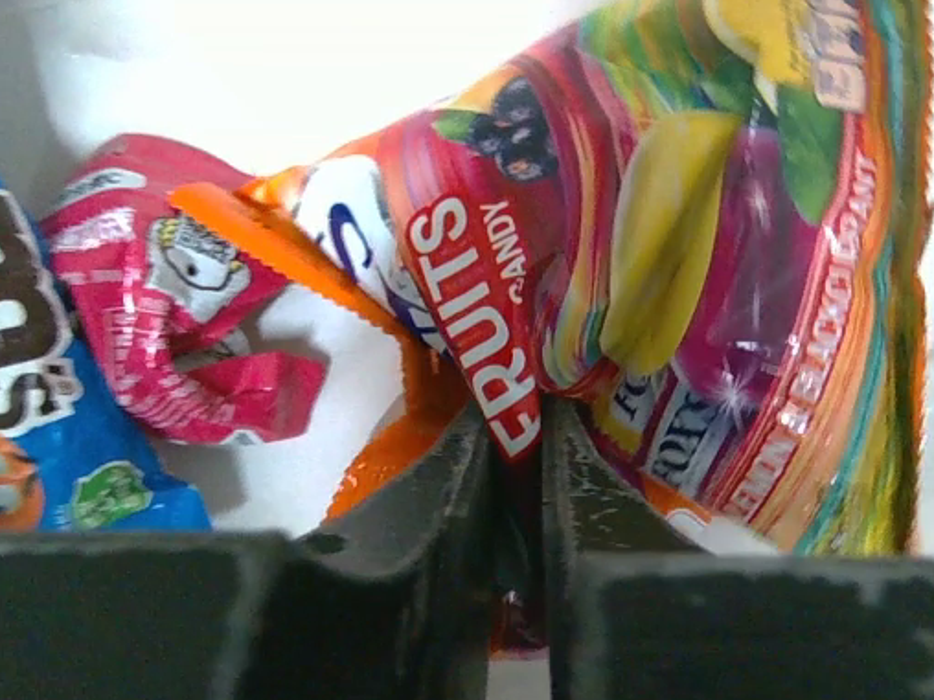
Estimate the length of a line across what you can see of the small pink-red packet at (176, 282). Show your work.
Actual span ≈ 6.8 cm
Endpoints: (119, 136), (236, 433)
Span in pixels = √((236 − 119)² + (433 − 136)²) = 319 px
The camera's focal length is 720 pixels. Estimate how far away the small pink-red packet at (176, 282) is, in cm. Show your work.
Depth = focal length × actual span ÷ span in pixels = 720 × 6.8 ÷ 319 = 15.3 cm
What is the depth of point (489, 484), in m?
0.113
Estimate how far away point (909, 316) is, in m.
0.134
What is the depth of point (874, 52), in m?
0.125
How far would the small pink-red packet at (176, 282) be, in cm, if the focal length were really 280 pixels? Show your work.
Depth = focal length × actual span ÷ span in pixels = 280 × 6.8 ÷ 319 = 6.0 cm
